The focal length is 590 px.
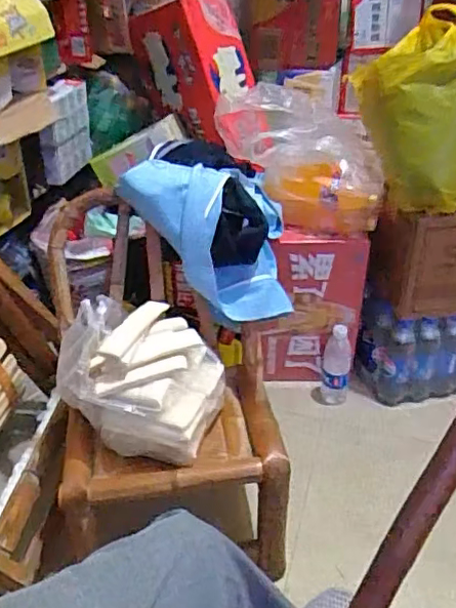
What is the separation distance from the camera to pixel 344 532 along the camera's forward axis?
1121 mm

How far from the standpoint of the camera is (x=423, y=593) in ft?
3.70

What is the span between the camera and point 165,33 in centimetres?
146.8

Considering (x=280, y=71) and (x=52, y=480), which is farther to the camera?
(x=280, y=71)

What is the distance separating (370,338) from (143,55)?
93.8 cm

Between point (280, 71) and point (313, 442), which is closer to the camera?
point (313, 442)

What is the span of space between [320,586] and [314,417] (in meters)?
0.41

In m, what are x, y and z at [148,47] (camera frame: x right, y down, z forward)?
(-0.207, -0.660, 1.496)

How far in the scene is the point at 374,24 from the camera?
4.784 ft

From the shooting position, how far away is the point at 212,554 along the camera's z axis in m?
0.54

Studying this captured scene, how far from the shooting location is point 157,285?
125.4 cm

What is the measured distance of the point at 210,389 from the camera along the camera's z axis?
0.98 metres

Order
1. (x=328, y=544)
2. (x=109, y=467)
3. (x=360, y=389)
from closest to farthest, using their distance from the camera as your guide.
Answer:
1. (x=109, y=467)
2. (x=328, y=544)
3. (x=360, y=389)

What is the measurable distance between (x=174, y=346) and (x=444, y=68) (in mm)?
697

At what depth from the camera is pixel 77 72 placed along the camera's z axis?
1589mm

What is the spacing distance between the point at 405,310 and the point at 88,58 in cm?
102.6

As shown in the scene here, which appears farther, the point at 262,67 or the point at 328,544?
the point at 262,67

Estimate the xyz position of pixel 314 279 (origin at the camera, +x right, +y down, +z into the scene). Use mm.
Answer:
(189, -55, 1302)

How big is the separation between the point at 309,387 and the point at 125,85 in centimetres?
95.4

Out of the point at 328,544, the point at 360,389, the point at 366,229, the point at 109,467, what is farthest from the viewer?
the point at 360,389

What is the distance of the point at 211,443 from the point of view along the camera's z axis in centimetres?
99.4

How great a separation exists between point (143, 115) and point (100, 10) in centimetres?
29.5

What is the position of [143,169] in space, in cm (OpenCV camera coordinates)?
(-14.0, -22.2, 96.5)
